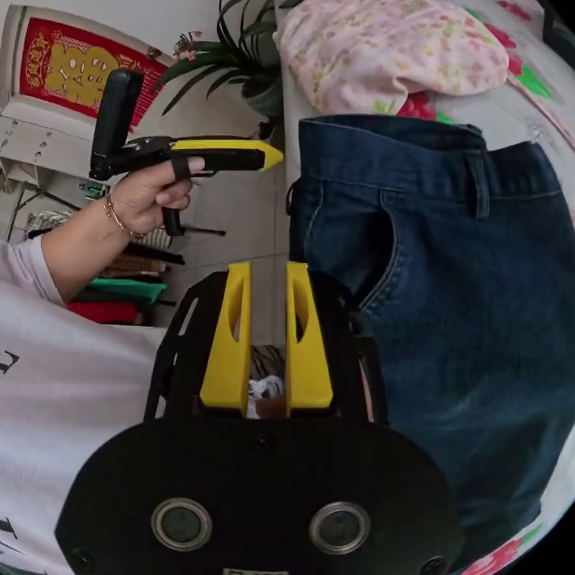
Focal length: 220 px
Q: Compare the depth of the point at <150, 449> and the point at <264, 77>; which is closer to the camera?
A. the point at <150, 449>
B. the point at <264, 77>
A: A
Q: Compare the depth of the point at <423, 112> and the point at <277, 71>; which is closer to the camera?
A. the point at <423, 112>
B. the point at <277, 71>
A: A
Q: Compare the depth of the point at <387, 93> and the point at <167, 358>; which is closer to the camera?
A. the point at <167, 358>
B. the point at <387, 93>
A: A
Q: How far does the camera sit from the point at <296, 352>?
A. 7 in
B. 11 in
C. 5 in
D. 3 in
A: D
Q: Please give distance of the point at <296, 352> from the point at <150, 449>.
A. 2 in
B. 4 in
C. 1 in
D. 9 in
A: A
